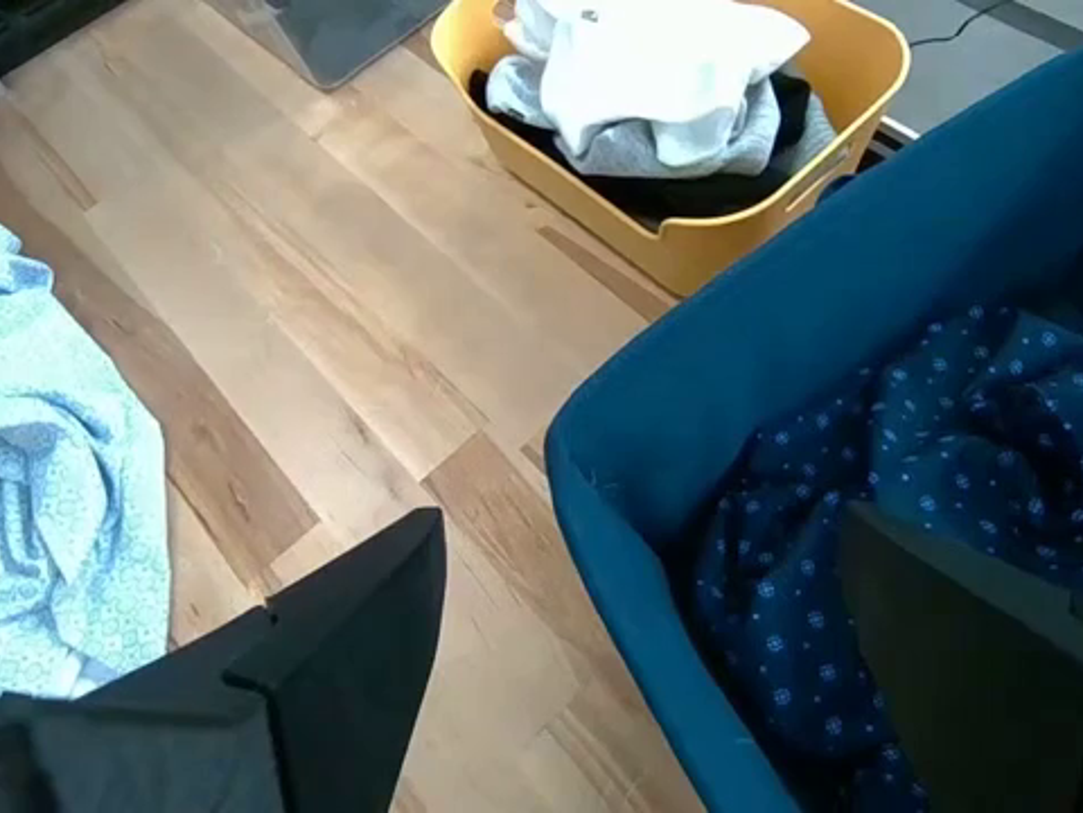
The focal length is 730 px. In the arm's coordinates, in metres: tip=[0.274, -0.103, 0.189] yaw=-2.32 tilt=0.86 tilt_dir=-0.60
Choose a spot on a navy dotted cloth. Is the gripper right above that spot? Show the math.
Navy dotted cloth: pixel (1023, 477)
Going straight down, the gripper lands at: (694, 658)
Gap right in the picture ≈ 0.100 m
Gap up in the picture ≈ 0.048 m
Picture right, in the arm's axes = (cos(yaw), sin(yaw)) = (cos(-2.32), sin(-2.32)) = (-0.681, -0.732)
Picture up, in the arm's axes = (-sin(yaw), cos(yaw)) = (0.732, -0.681)
Move = gap right × picture right + gap up × picture up = 0.100 × (-0.681, -0.732) + 0.048 × (0.732, -0.681) = (-0.033, -0.106) m
New position = tip + move = (0.274, -0.103) + (-0.033, -0.106) = (0.241, -0.209) m
Distance to move = √((-0.033)² + (-0.106)²) = 0.111 m
Lined up (within 0.02 m)? 0.111 ≥ 0.02, so no
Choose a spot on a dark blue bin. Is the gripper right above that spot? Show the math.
Dark blue bin: pixel (639, 455)
Going straight down, the gripper lands at: (694, 658)
Gap right in the picture ≈ -0.013 m
Gap up in the picture ≈ 0.061 m
Picture right, in the arm's axes = (cos(yaw), sin(yaw)) = (cos(-2.32), sin(-2.32)) = (-0.681, -0.732)
Picture up, in the arm's axes = (-sin(yaw), cos(yaw)) = (0.732, -0.681)
Move = gap right × picture right + gap up × picture up = -0.013 × (-0.681, -0.732) + 0.061 × (0.732, -0.681) = (0.054, -0.032) m
New position = tip + move = (0.274, -0.103) + (0.054, -0.032) = (0.328, -0.135) m
Distance to move = √(0.054² + (-0.032)²) = 0.063 m
Lined up (within 0.02 m)? 0.063 ≥ 0.02, so no
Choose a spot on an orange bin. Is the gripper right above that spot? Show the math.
Orange bin: pixel (876, 71)
Going straight down, the gripper lands at: (694, 658)
Gap right in the picture ≈ 0.098 m
Gap up in the picture ≈ 0.255 m
Picture right, in the arm's axes = (cos(yaw), sin(yaw)) = (cos(-2.32), sin(-2.32)) = (-0.681, -0.732)
Picture up, in the arm's axes = (-sin(yaw), cos(yaw)) = (0.732, -0.681)
Move = gap right × picture right + gap up × picture up = 0.098 × (-0.681, -0.732) + 0.255 × (0.732, -0.681) = (0.120, -0.245) m
New position = tip + move = (0.274, -0.103) + (0.120, -0.245) = (0.394, -0.348) m
Distance to move = √(0.120² + (-0.245)²) = 0.273 m
Lined up (within 0.02 m)? 0.273 ≥ 0.02, so no
